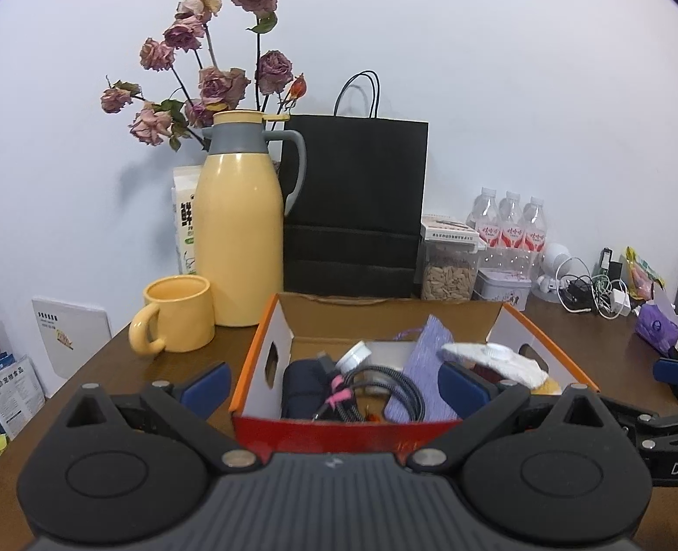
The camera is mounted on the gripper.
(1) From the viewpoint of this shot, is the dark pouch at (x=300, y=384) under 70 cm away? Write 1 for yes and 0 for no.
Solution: 1
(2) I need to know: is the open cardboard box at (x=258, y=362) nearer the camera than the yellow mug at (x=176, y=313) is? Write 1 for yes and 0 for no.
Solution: 1
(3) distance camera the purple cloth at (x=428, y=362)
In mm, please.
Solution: 322 mm
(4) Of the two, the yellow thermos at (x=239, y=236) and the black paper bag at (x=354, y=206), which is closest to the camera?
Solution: the yellow thermos
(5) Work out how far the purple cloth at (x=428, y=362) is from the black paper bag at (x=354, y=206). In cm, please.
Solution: 32 cm
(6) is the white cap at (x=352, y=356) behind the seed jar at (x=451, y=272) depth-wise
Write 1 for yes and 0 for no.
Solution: 0
